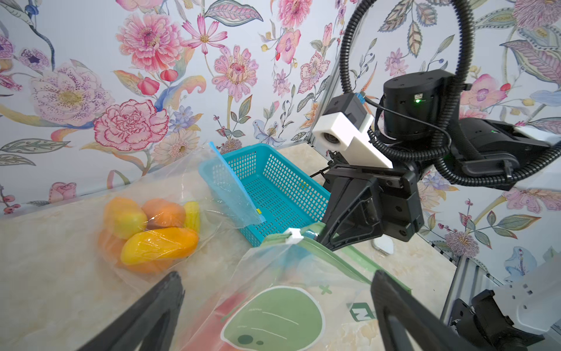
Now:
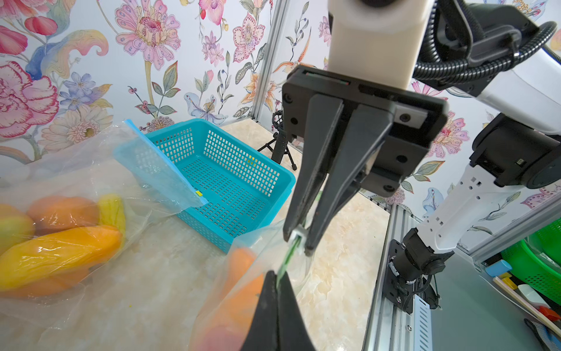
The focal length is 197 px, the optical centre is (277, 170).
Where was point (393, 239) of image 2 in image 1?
[458, 298]
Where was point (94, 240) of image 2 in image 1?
[182, 239]
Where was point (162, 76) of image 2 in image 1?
[239, 107]
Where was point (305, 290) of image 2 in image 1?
[347, 328]
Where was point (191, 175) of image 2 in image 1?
[251, 193]
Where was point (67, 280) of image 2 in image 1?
[161, 266]
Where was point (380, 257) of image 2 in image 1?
[439, 316]
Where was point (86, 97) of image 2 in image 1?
[185, 123]
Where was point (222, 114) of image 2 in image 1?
[282, 138]
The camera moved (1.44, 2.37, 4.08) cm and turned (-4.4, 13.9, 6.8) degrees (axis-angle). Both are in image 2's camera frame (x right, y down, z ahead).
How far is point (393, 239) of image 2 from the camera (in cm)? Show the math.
Match in image 1: (458, 298)
Lens distortion: small, but non-square pixels can throw off triangulation
Depth by eye ≈ 62.3 cm
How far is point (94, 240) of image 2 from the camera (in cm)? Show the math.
Match in image 1: (182, 239)
Lens distortion: small
Corrected for the turn = (182, 239) rotated by (4.4, -13.9, -6.8) degrees = (128, 247)
Parallax in x = 128 - 94 = 34 px
Pixels from centre = 128 - 277 = -149 px
Depth = (focal length × move right - pixels from centre × move ahead) / parallax = (197 × 1.44 - (-149) × 4.08) / 34 = (283.68 - (-607.92)) / 34 = 891.6 / 34 = 26.2 cm
